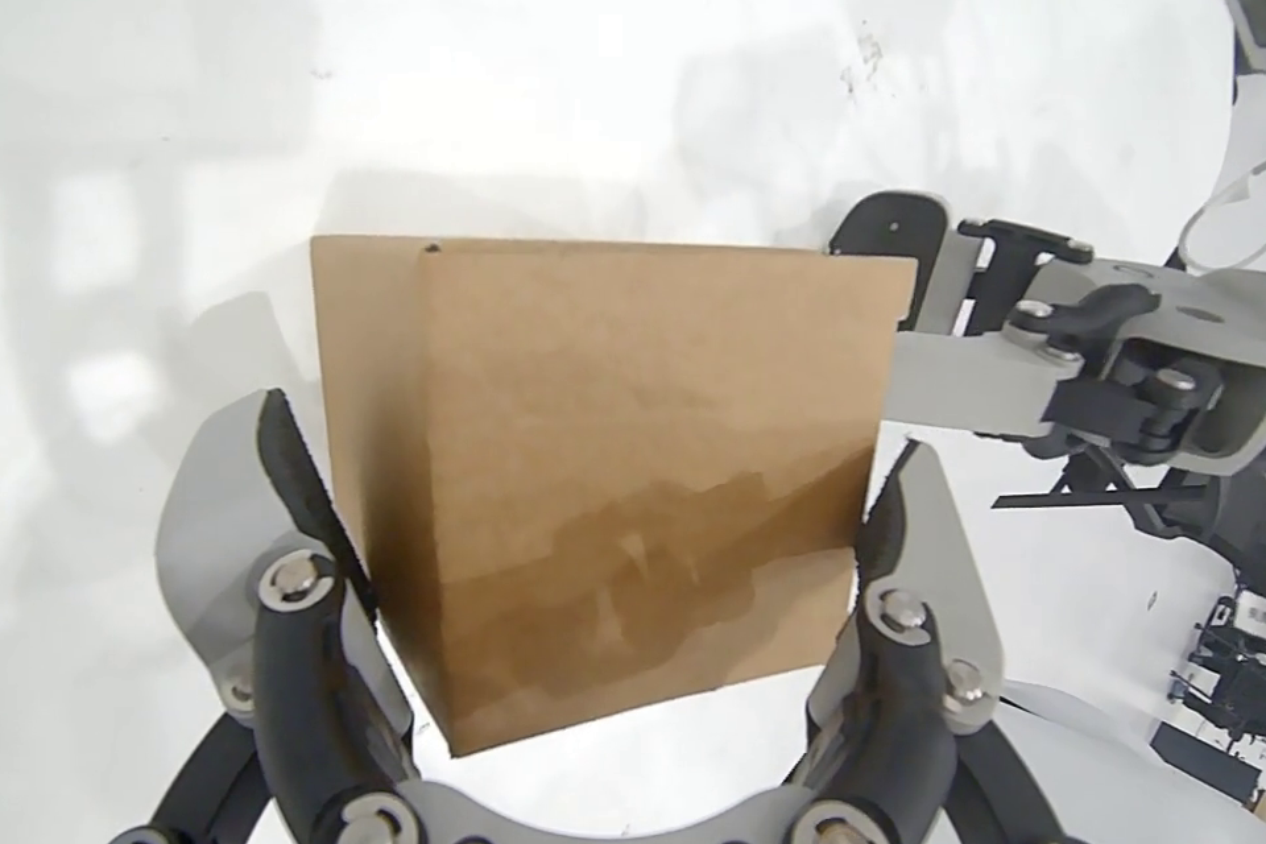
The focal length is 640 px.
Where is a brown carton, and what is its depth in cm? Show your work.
Position in the image: (599, 466)
Endpoints: (599, 716), (613, 244)
Size in pixels = sqrt((613 - 599)^2 + (716 - 244)^2) = 472 px
True size: about 8.4 cm
Distance from the camera = focal length * true size / size in pixels = 640 * 8.4 / 472 = 11.4 cm
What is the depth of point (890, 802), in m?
0.06
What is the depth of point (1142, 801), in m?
0.34
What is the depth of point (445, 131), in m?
0.15
